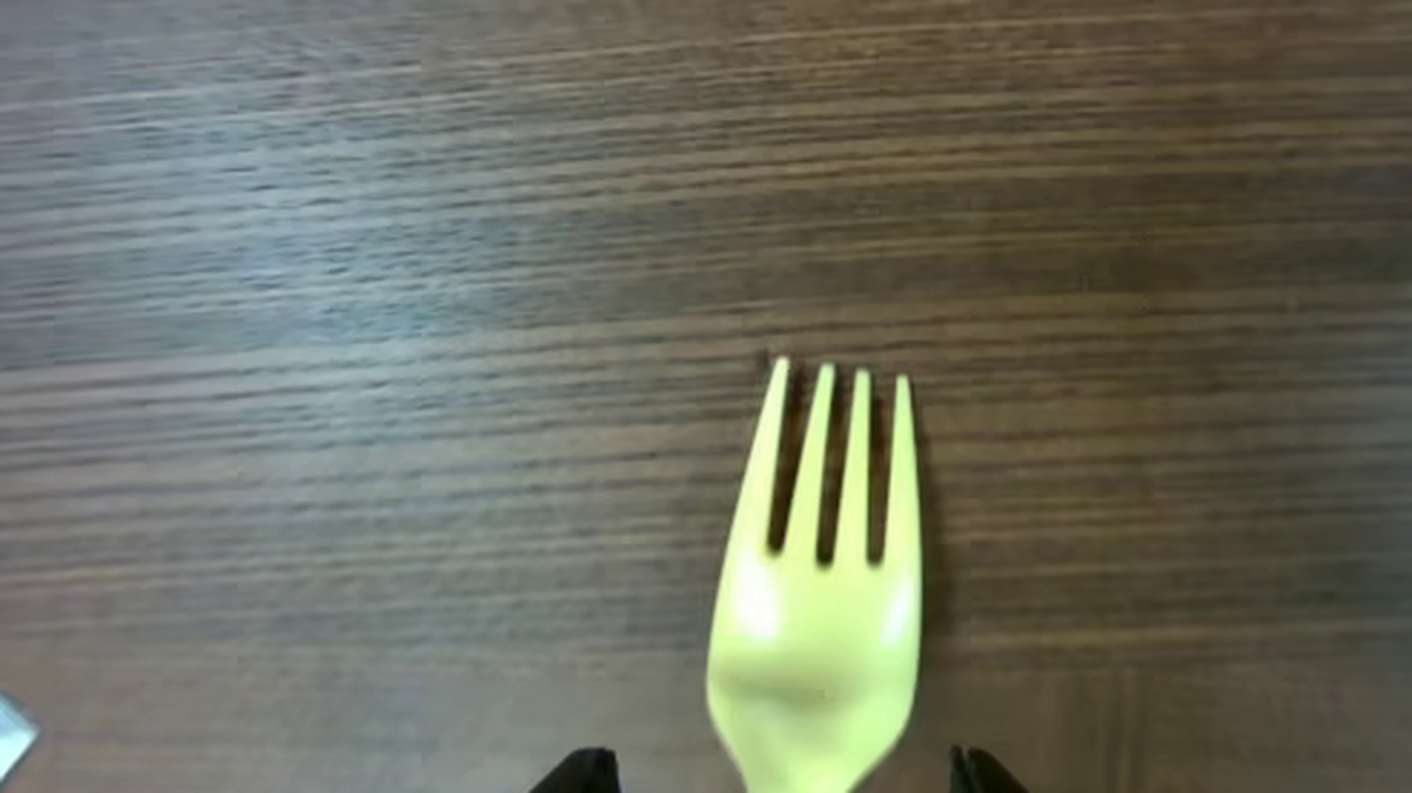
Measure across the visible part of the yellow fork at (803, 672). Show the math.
Real size ~ 2.7 cm
Edges: (708, 664), (916, 683)
Size in the image = sqrt((916 - 708)**2 + (683 - 664)**2) = 209 px
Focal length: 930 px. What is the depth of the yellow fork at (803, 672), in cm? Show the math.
Distance = focal length * real size / size in the image = 930 * 2.7 / 209 = 12.0 cm
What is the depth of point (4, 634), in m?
0.131
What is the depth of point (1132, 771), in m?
0.127
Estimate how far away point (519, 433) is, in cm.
12.4
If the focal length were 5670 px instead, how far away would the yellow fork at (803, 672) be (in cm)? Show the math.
Distance = focal length * real size / size in the image = 5670 * 2.7 / 209 = 73.2 cm
